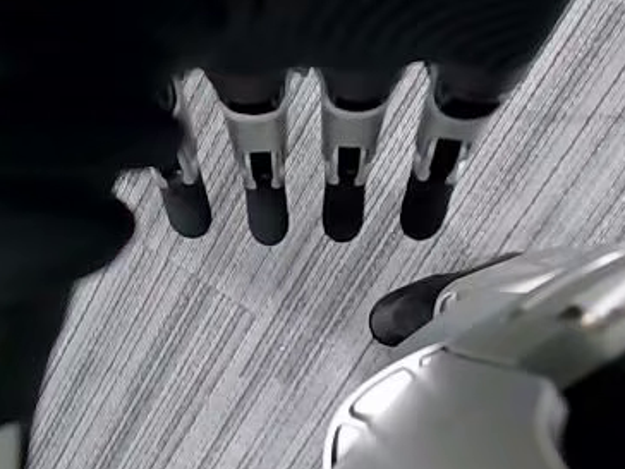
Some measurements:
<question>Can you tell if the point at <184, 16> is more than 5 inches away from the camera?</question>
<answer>no</answer>
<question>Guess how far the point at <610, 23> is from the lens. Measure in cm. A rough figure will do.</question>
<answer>58 centimetres</answer>
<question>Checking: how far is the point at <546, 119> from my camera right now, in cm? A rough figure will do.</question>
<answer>58 centimetres</answer>
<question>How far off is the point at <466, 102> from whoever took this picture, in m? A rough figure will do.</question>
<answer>0.12 metres</answer>
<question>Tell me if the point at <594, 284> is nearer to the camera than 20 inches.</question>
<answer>yes</answer>
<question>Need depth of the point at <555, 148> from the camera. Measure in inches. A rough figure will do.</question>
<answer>23 inches</answer>
